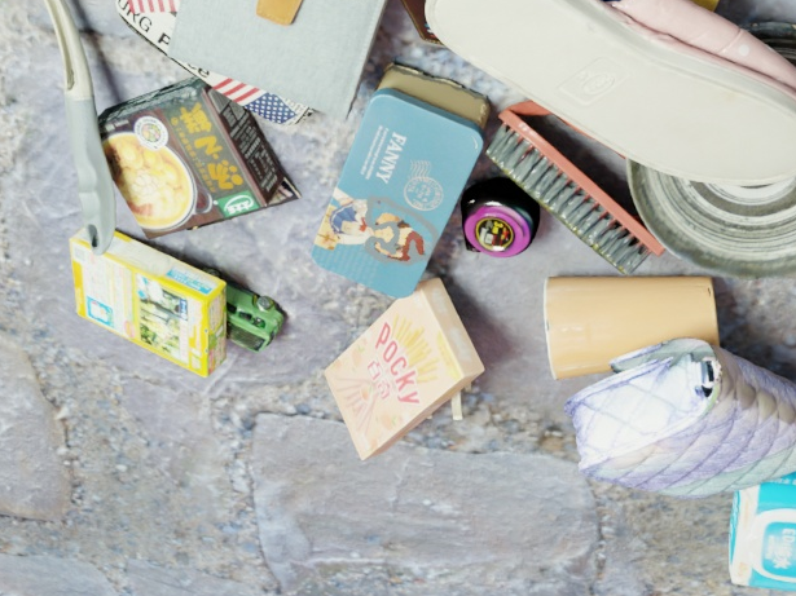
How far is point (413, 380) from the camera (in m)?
0.94
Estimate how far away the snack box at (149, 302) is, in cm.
97.8
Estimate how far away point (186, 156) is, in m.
0.88
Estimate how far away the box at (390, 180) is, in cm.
86.1
